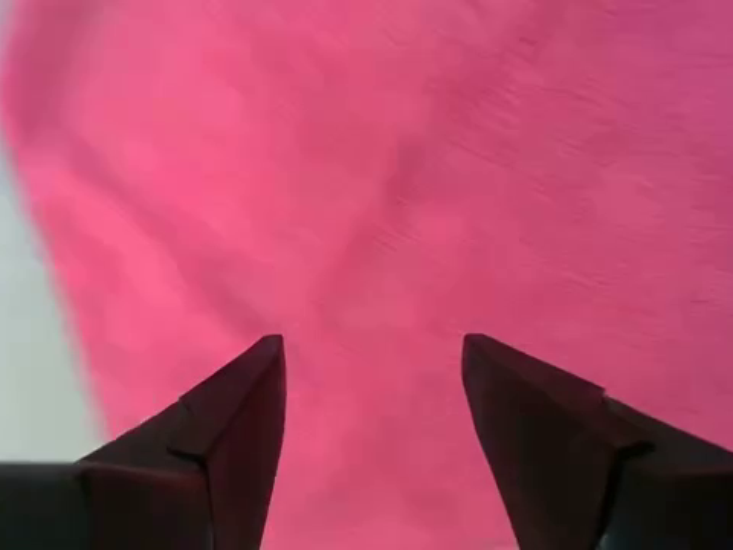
nearer the camera, the surface at (596, 231) or the surface at (127, 326):
the surface at (596, 231)
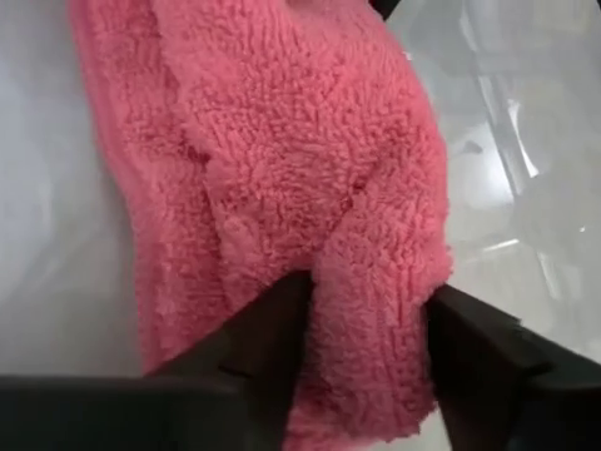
nearer the camera, the surface at (256, 332) or the surface at (348, 48):
the surface at (256, 332)
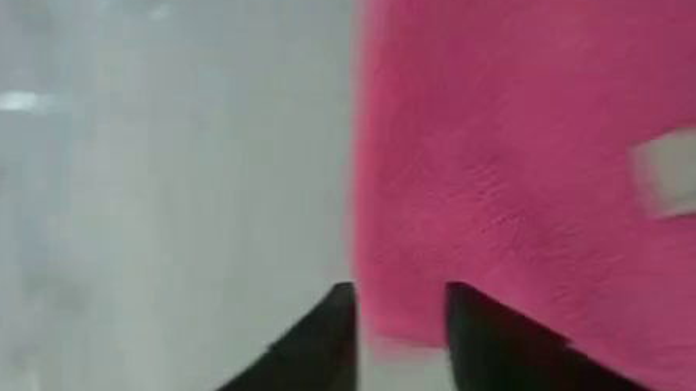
nearer the camera, the surface at (140, 96) or the surface at (388, 306):
the surface at (388, 306)
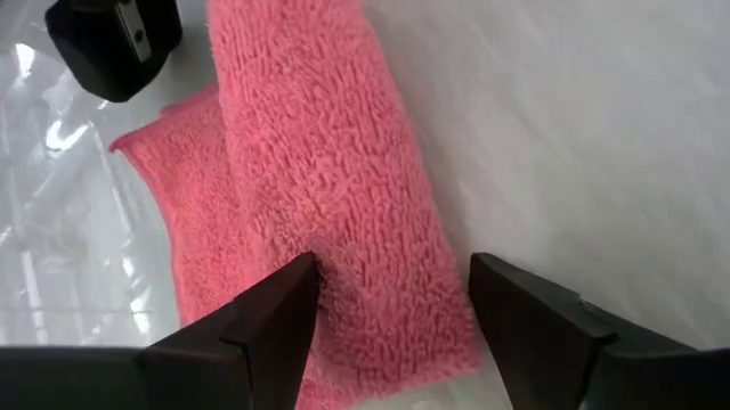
nearer the camera, the surface at (402, 360) or the surface at (23, 388):
the surface at (23, 388)
